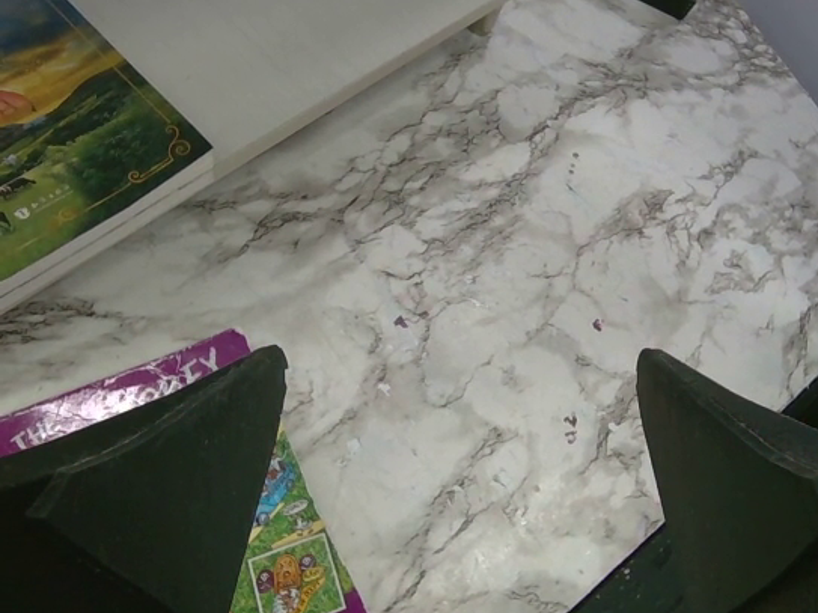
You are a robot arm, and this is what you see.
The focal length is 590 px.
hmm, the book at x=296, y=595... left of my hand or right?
Left
